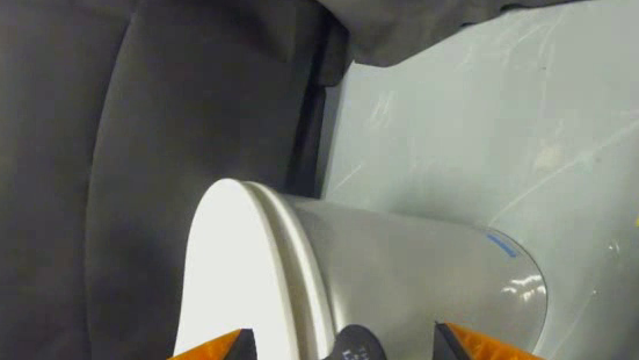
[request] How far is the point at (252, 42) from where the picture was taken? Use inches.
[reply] 28.5 in
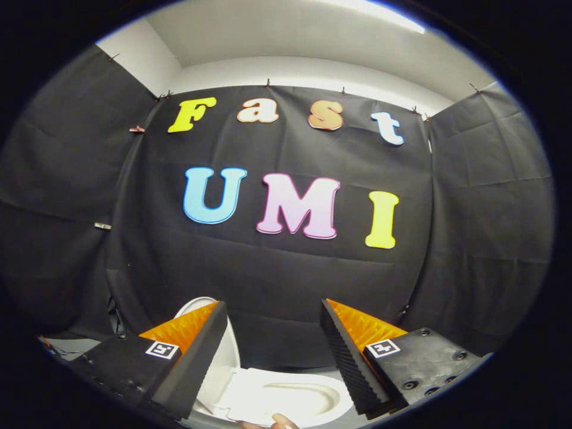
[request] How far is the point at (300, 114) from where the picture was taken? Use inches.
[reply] 38.4 in
